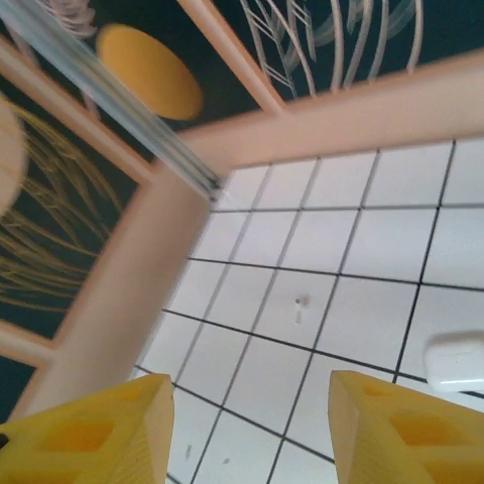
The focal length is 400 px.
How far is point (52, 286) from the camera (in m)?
0.63
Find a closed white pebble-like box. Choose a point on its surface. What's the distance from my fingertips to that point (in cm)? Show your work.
Where the fingertips would meet: pixel (250, 393), depth: about 9.3 cm
Closed white pebble-like box: pixel (462, 361), depth: about 35.6 cm
Forward = object depth - fingertip depth = 35.6 - 9.3 = 26.3 cm
Right of the fingertips: about 19.7 cm
Down from the fingertips: about 6.9 cm
Straight-line distance = sqrt(forward^2 + right^2 + down^2) = sqrt(26.3^2 + 19.7^2 + 6.9^2) = 33.6 cm
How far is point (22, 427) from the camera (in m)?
0.07
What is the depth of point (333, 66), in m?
0.48
